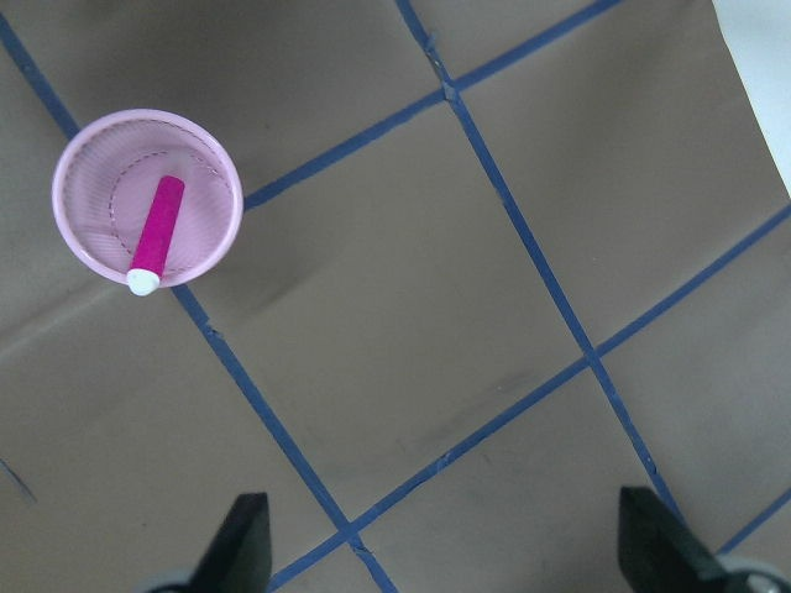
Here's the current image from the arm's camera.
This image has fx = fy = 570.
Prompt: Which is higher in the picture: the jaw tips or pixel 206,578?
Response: the jaw tips

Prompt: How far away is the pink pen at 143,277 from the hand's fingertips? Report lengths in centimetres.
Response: 19.0

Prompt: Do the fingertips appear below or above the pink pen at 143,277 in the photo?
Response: below

